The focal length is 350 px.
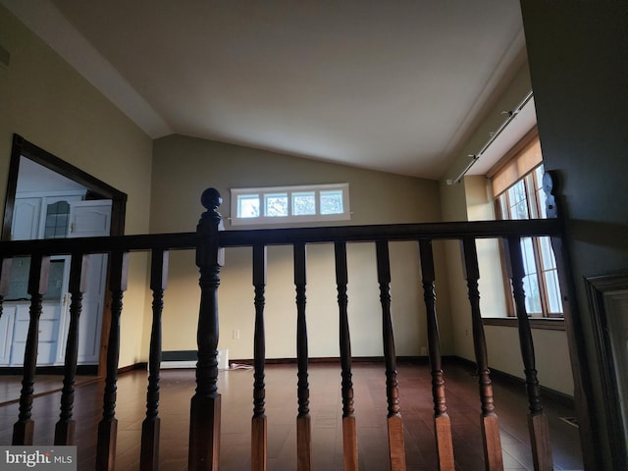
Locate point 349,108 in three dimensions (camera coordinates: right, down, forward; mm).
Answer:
(348, -1235, 3447)

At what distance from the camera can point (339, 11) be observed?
7.70ft

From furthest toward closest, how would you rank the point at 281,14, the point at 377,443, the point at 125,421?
the point at 281,14, the point at 125,421, the point at 377,443

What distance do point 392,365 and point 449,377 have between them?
9.05 feet

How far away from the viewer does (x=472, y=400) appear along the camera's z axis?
7.87 feet

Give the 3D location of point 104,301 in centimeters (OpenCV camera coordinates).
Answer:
(-235, 74, 398)

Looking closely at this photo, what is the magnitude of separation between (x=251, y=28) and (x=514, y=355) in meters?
3.41

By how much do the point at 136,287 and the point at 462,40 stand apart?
14.3 feet

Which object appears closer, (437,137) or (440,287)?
(437,137)

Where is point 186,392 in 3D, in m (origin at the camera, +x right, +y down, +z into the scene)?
(-1.05, 1.30, 2.94)

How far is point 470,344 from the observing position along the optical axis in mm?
3914

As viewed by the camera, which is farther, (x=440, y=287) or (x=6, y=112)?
(x=440, y=287)

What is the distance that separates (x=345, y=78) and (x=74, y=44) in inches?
99.0

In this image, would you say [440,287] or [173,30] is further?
[440,287]

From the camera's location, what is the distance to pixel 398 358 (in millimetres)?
4355

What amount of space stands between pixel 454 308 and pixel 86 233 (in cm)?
453

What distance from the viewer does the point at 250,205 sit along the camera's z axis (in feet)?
16.2

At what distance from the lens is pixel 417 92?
303 cm

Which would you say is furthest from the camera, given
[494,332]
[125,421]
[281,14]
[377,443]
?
[494,332]

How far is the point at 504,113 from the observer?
2738mm

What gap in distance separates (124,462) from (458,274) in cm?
372

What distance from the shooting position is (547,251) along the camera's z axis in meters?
2.74

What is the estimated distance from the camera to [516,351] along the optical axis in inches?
118
